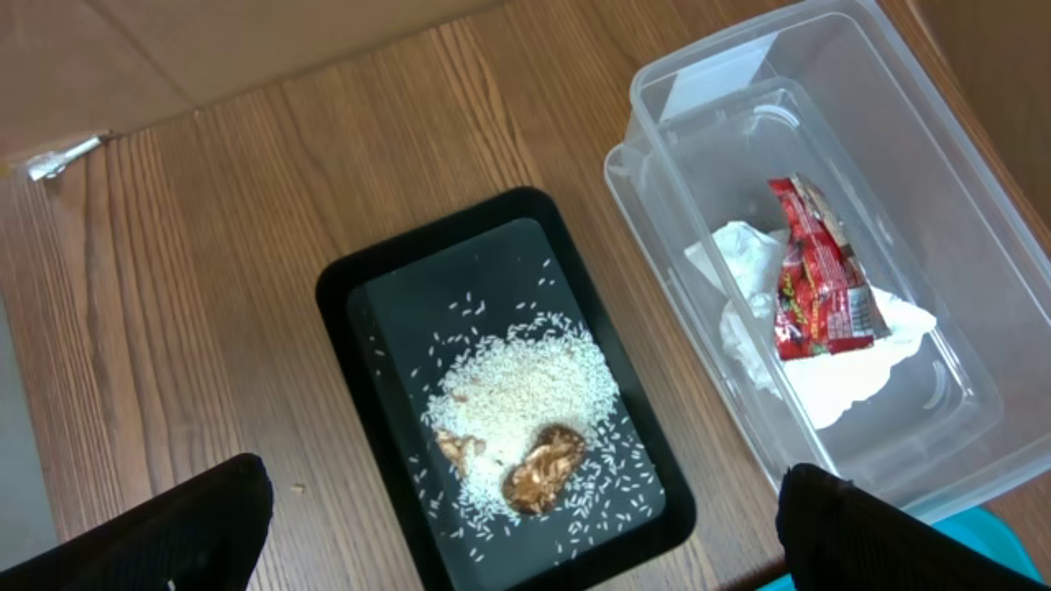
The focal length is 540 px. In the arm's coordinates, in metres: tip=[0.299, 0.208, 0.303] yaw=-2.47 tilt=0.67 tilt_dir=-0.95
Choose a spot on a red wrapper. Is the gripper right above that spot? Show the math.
Red wrapper: at (826, 319)
Going straight down, the gripper lands at: (506, 431)
Error right in the picture ≈ 0.212 m
Error up in the picture ≈ 0.078 m
Picture right, in the arm's axes = (cos(yaw), sin(yaw)) = (cos(-2.47), sin(-2.47)) = (-0.783, -0.622)
Picture up, in the arm's axes = (-sin(yaw), cos(yaw)) = (0.622, -0.783)
Move = error right · picture right + error up · picture up = 0.212 · (-0.783, -0.622) + 0.078 · (0.622, -0.783) = (-0.117, -0.193) m
New position = tip + move = (0.299, 0.208) + (-0.117, -0.193) = (0.182, 0.015) m
Length of the move = √((-0.117)² + (-0.193)²) = 0.226 m
Lined up (within 0.02 m)? 0.226 ≥ 0.02, so no
